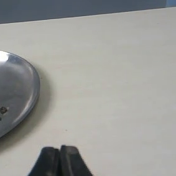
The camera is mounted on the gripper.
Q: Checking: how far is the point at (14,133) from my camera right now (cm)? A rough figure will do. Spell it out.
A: thirty-eight centimetres
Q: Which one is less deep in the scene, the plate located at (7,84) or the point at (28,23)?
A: the plate located at (7,84)
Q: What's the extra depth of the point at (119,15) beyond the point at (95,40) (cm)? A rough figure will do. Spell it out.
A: ten centimetres
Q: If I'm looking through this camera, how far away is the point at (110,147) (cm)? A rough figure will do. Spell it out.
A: thirty-six centimetres
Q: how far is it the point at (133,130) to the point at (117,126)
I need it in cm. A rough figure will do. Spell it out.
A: two centimetres
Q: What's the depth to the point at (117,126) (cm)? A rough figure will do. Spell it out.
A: thirty-nine centimetres
